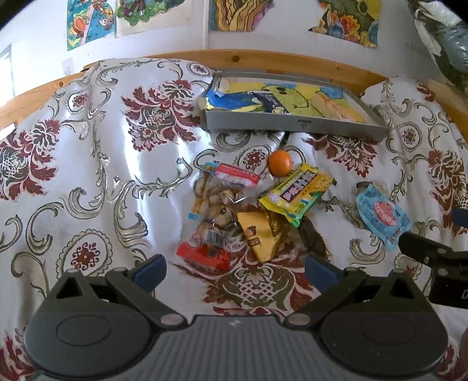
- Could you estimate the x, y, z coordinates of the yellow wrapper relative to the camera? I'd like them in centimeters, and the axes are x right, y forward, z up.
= [7.8, 26.1, 1.2]
